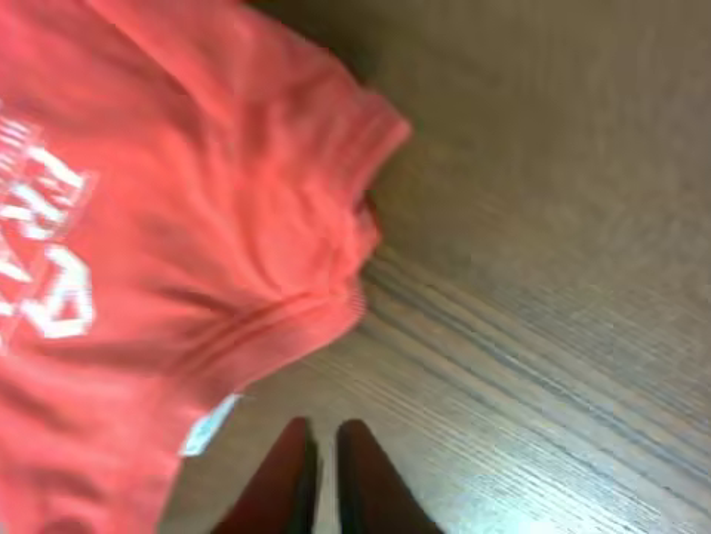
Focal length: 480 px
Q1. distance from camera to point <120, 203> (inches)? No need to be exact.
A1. 7

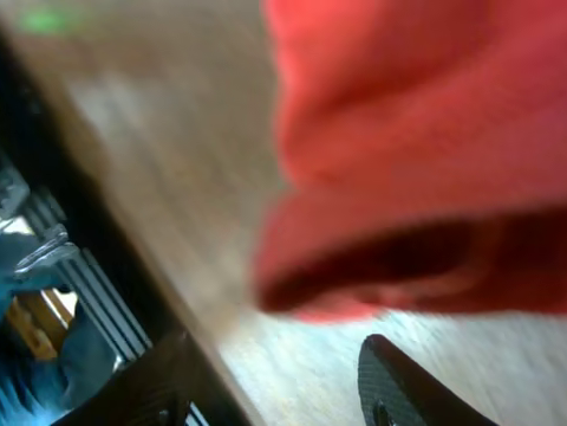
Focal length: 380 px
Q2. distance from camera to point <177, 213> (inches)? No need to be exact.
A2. 8

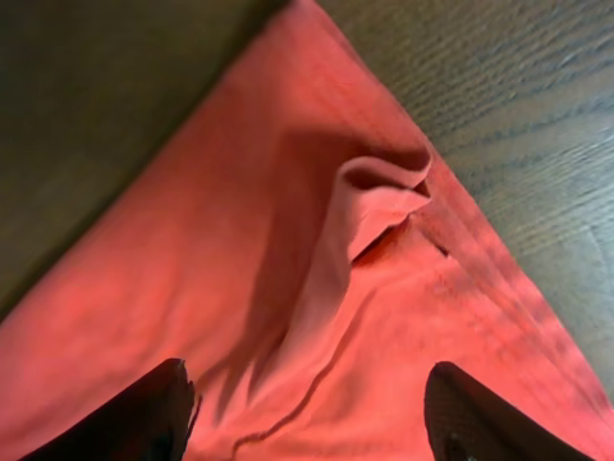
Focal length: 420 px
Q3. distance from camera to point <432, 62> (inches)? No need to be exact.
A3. 5

